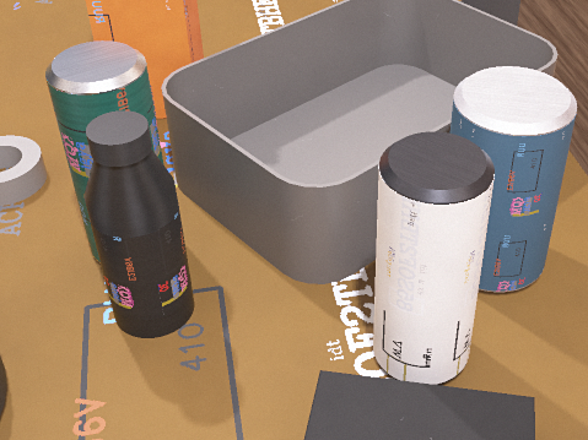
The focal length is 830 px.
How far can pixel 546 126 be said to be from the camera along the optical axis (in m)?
0.418

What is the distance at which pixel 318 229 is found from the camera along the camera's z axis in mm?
479

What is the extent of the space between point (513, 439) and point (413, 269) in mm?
95

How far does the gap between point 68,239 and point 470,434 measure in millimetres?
290

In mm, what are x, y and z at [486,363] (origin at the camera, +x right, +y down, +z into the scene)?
(106, 79, 455)

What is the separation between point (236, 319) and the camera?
0.489 meters

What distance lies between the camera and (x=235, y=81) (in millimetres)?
598

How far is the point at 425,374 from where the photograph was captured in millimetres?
434

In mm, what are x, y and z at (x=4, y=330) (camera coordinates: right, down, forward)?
(-165, 63, 491)

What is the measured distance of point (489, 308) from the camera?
1.596 ft

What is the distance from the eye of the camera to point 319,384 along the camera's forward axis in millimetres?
424

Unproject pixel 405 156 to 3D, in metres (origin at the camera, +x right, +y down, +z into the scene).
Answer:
(0.051, -0.029, 0.379)

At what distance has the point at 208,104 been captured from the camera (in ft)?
1.942

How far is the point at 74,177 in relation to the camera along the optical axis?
0.486 meters
